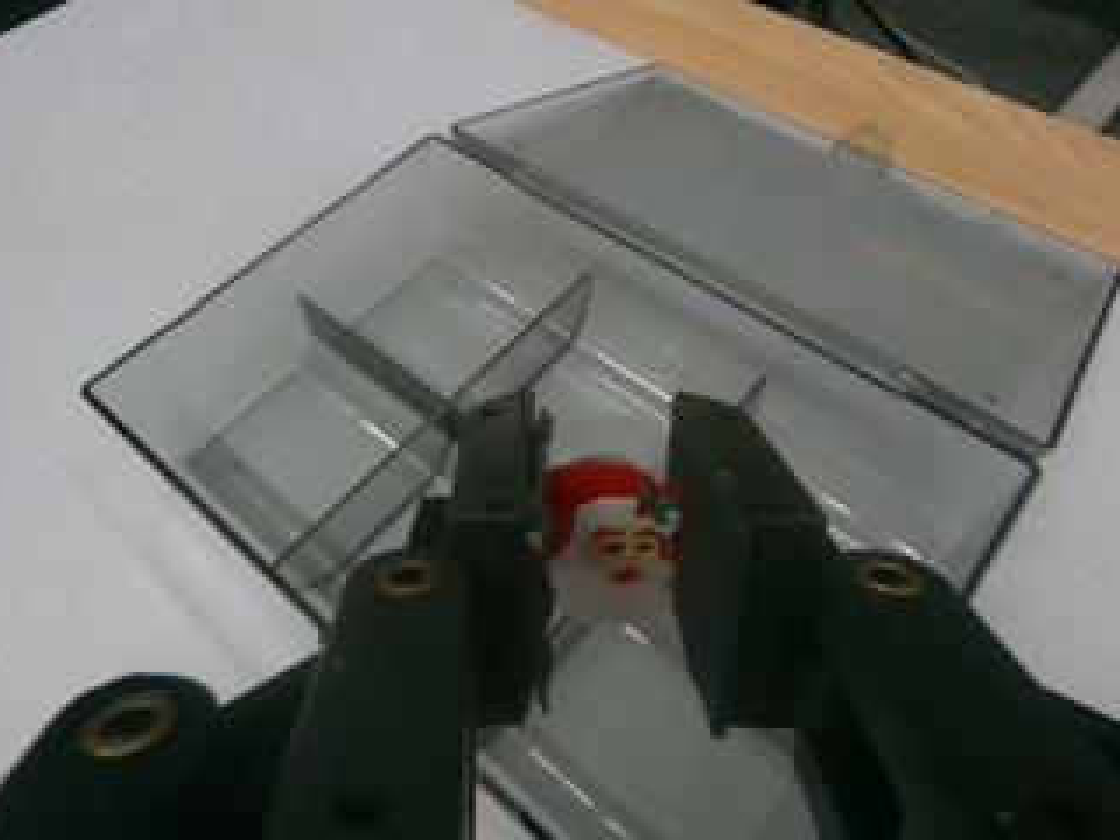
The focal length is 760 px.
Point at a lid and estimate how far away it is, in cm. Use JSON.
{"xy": [953, 302], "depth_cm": 24.2}
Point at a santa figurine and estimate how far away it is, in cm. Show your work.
Location: (614, 509)
Endpoints: (608, 621), (615, 456)
Span in pixels = √((615 - 608)² + (621 - 456)²) = 165 px
True span ≈ 2.1 cm
Distance from the camera = focal length · true span / span in pixels = 760 · 2.1 / 165 = 9.7 cm
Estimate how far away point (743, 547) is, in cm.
7.4
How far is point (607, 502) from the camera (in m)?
0.090
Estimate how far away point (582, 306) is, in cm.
22.9
